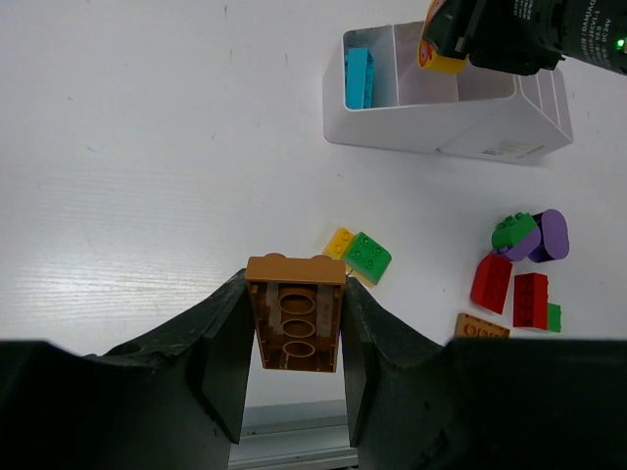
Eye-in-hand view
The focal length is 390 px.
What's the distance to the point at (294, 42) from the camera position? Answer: I'd estimate 45.4 cm.
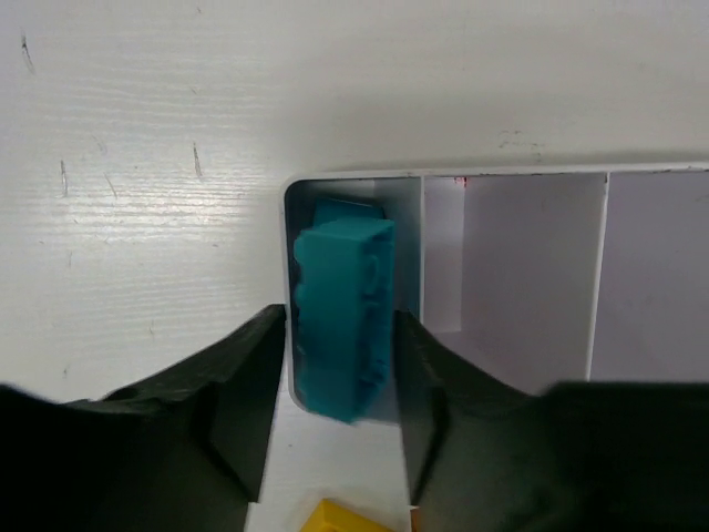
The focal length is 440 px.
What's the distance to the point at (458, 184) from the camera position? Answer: I'd estimate 23.5 cm.
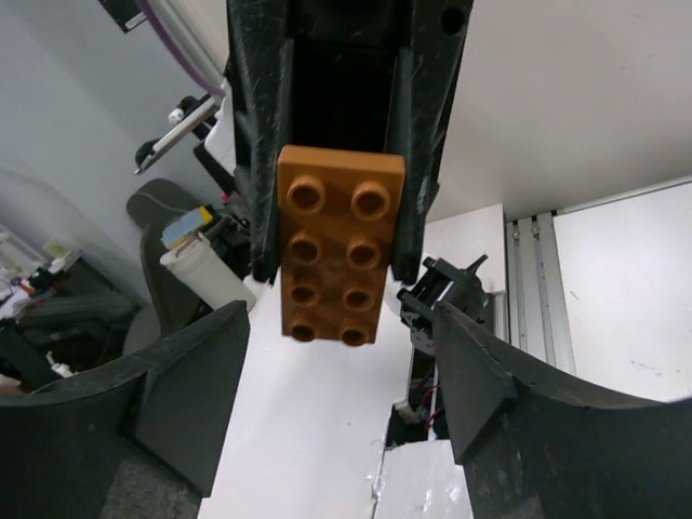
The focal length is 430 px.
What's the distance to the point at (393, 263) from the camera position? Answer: I'd estimate 11.5 cm.
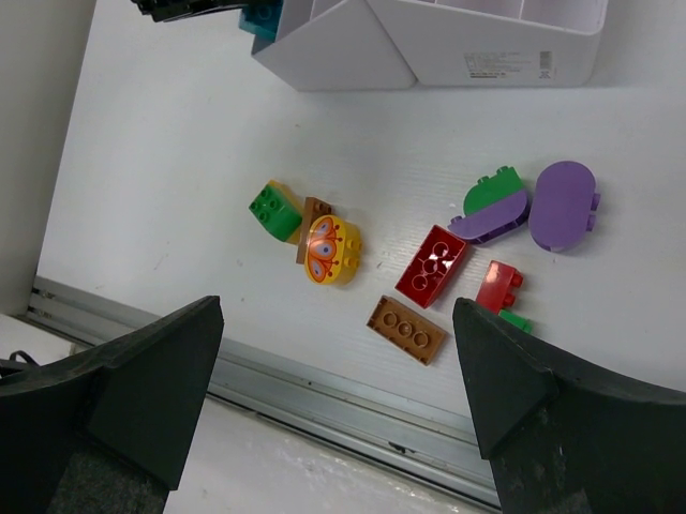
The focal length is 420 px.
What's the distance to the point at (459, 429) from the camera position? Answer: I'd estimate 34.4 cm.
